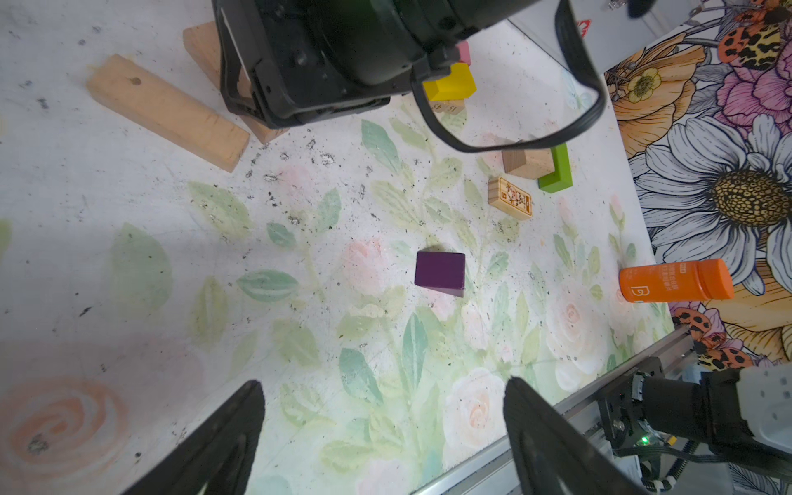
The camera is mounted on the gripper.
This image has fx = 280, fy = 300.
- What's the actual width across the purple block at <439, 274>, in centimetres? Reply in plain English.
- The true width of the purple block at <439, 274> is 4.3 cm.
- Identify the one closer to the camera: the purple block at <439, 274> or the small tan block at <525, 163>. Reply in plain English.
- Of the two, the purple block at <439, 274> and the small tan block at <525, 163>, the one nearest the camera is the purple block.
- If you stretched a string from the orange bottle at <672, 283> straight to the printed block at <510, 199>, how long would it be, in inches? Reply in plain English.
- The vector from the orange bottle at <672, 283> to the printed block at <510, 199> has a length of 11.5 in.
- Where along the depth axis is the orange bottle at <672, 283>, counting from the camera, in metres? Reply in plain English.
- Relative to the camera, the orange bottle at <672, 283> sits at a depth of 0.392 m.
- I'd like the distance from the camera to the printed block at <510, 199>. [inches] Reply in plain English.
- The camera is separated from the printed block at <510, 199> by 12.4 in.
